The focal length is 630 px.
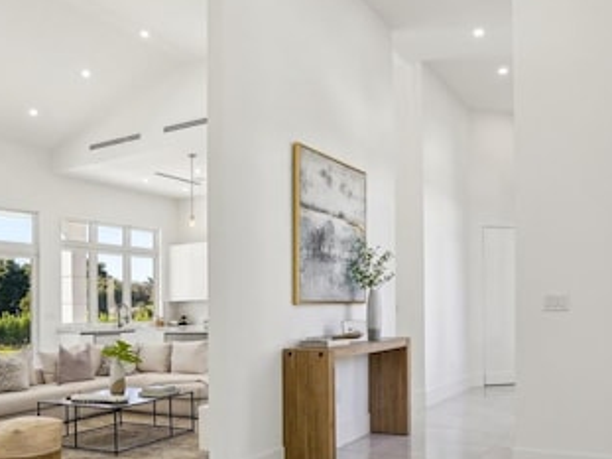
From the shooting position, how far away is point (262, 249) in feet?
14.4

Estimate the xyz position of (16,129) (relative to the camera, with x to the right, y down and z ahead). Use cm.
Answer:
(-413, -140, 937)

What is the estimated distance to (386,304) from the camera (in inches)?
250

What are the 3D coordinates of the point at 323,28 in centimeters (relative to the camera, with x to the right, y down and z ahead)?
(15, -161, 536)

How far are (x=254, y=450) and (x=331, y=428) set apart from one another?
0.55 metres

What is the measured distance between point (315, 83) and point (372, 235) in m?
1.58

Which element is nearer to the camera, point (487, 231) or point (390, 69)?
point (390, 69)

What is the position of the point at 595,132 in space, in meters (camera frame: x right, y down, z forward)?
(1.89, -0.61, 4.16)

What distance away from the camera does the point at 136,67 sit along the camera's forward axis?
28.7 feet

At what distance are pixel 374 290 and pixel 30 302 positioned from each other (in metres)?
6.54

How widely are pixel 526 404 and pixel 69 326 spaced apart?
817 centimetres

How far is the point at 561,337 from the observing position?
4142mm

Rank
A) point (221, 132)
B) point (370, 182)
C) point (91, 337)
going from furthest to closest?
1. point (91, 337)
2. point (370, 182)
3. point (221, 132)

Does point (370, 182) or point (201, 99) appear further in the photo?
point (201, 99)

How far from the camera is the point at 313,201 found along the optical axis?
16.4ft

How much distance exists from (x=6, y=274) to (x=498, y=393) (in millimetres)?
7354

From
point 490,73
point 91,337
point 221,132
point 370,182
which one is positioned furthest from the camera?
point 91,337

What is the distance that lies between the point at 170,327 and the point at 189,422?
5.51 metres

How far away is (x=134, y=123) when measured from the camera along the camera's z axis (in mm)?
9287

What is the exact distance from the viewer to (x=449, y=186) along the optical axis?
27.8 ft

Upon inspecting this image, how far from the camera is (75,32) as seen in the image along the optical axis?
788 centimetres

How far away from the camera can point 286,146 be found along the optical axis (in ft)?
15.5
